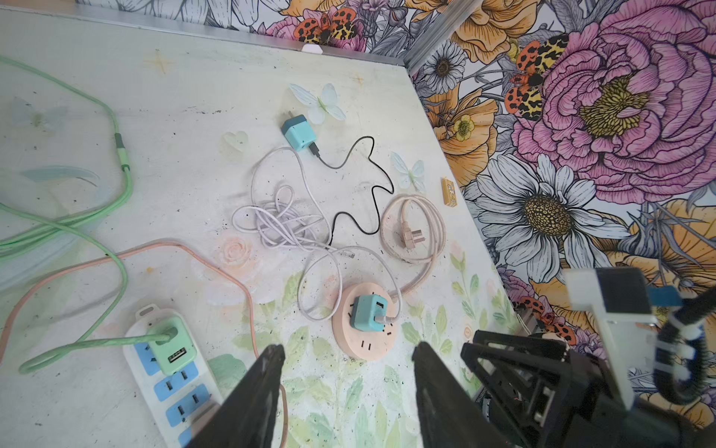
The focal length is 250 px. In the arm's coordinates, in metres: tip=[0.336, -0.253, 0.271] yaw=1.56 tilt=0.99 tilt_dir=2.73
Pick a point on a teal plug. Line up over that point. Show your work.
Teal plug: at (371, 305)
Going straight down, the gripper lands at: (234, 344)
Error right in the image ≈ 0.149 m
Error up in the image ≈ 0.041 m
Image right, in the arm's axes = (cos(yaw), sin(yaw)) = (cos(1.56), sin(1.56)) = (0.011, 1.000)
Image up, in the arm's axes = (-sin(yaw), cos(yaw)) = (-1.000, 0.011)
Move = error right × image right + error up × image up = 0.149 × (0.011, 1.000) + 0.041 × (-1.000, 0.011) = (-0.039, 0.149) m
New position = tip + move = (0.336, -0.253) + (-0.039, 0.149) = (0.297, -0.104) m
Length of the move = √((-0.039)² + 0.149²) = 0.154 m
Lined up to begin with (within 0.02 m)? 0.154 ≥ 0.02, so no
